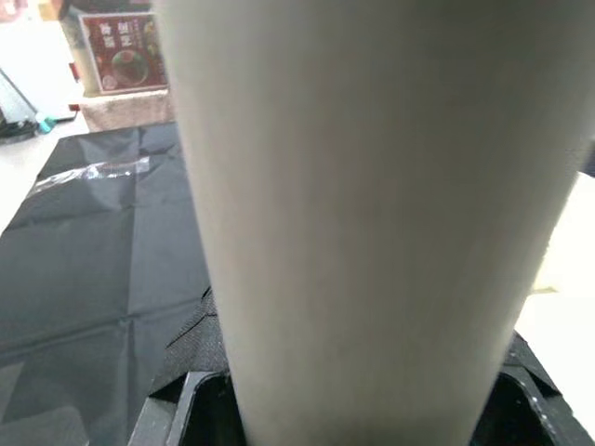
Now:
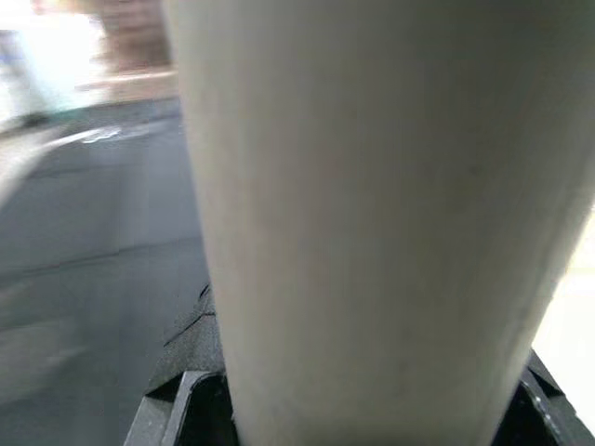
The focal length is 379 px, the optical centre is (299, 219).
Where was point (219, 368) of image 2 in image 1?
moved
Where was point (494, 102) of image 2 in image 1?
out of view
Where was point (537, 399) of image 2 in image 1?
on the gripper
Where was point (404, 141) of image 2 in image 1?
out of view
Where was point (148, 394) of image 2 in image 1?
on the gripper
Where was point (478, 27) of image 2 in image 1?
out of view
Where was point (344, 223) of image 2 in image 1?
out of view
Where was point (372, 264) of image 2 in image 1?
out of view
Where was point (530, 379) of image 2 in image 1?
on the gripper
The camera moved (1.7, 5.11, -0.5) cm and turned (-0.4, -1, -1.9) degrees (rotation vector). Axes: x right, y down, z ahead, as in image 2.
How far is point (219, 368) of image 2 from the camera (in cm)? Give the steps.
Match in image 1: it moved, so can't triangulate
Estimated depth ~ 6.3 cm
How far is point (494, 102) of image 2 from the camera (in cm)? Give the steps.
Match in image 1: out of view, so can't triangulate
Estimated depth ~ 4.0 cm
